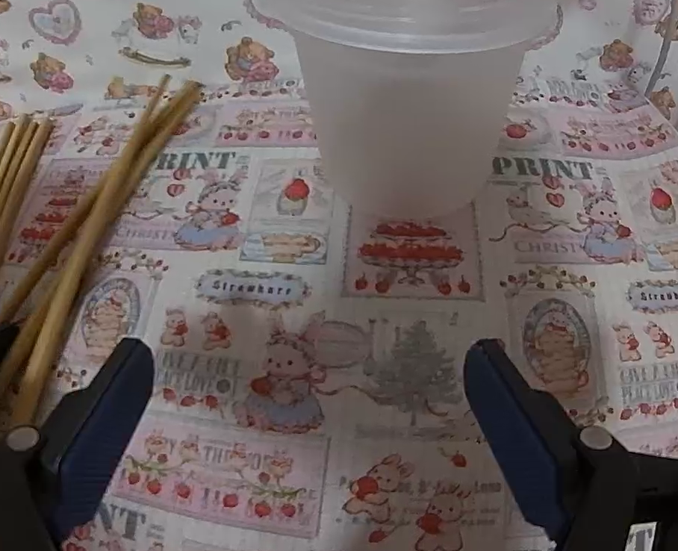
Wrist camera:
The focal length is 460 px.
the frosted plastic cup at (407, 91) camera distance - 0.120 meters
est. distance the frosted plastic cup at (407, 91) to the tablecloth at (649, 315) - 0.131 meters
distance the spot at pixel (474, 391) to the spot at pixel (332, 428) - 0.055 meters
greater camera distance (the spot at pixel (228, 411), the spot at pixel (567, 12)) - the spot at pixel (567, 12)
the tablecloth at (649, 315) camera depth - 0.153 meters
estimated depth of the spot at pixel (319, 521) - 0.130 meters
viewer distance to the spot at pixel (62, 343) - 0.165 meters
nearer of the spot at pixel (474, 391) and the spot at pixel (332, 428) - the spot at pixel (474, 391)
